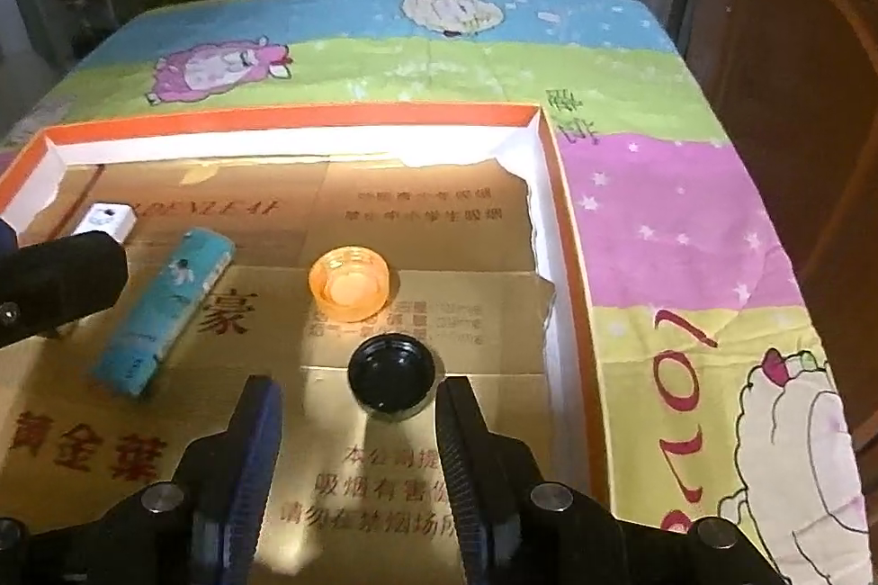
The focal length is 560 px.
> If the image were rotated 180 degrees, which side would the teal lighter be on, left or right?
right
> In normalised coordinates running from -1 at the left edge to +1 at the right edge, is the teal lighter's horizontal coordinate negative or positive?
negative
